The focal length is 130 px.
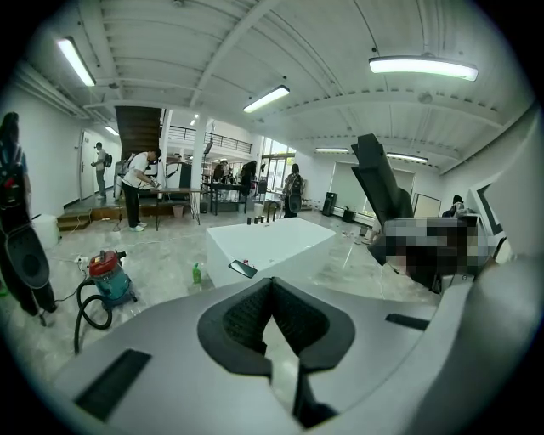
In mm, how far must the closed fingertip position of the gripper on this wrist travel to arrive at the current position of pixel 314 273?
1629

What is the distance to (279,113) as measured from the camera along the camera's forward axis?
263.0cm

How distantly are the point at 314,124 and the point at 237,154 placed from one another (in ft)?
9.477

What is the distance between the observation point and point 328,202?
16.453 feet

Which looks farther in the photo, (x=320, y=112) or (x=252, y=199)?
(x=252, y=199)

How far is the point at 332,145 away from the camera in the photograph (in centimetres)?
365.4

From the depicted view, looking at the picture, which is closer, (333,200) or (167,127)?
(167,127)

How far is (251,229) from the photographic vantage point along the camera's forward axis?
134.4 cm

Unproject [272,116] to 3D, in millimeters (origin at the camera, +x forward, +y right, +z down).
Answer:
(2795, 50, -2520)

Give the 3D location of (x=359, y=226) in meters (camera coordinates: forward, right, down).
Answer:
(4.345, 3.419, 0.398)

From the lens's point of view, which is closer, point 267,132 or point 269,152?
point 267,132

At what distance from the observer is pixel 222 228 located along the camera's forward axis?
1266 mm

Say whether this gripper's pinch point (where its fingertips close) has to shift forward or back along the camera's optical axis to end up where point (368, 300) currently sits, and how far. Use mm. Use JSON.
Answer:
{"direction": "back", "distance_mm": 51}

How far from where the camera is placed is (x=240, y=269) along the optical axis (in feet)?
2.384

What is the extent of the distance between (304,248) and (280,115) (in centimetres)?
307.4

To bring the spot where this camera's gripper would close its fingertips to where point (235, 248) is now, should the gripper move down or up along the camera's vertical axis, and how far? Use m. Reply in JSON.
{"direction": "down", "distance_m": 0.198}

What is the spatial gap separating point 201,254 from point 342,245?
2.688 meters

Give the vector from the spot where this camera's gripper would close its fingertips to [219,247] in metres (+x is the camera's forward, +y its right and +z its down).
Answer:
(0.829, -0.398, 0.191)

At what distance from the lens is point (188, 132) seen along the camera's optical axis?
336.2 centimetres

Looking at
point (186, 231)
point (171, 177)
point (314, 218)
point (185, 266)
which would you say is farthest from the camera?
point (314, 218)

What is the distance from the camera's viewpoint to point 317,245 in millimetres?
1263

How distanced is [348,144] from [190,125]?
5.019 metres

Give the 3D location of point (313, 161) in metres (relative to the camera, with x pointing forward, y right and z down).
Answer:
(5.259, 1.877, -2.424)

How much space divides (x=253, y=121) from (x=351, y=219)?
16.034 feet

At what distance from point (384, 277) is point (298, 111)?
3.531 metres

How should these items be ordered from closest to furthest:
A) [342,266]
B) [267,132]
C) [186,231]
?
1. [342,266]
2. [186,231]
3. [267,132]

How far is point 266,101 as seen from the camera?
71.98 inches
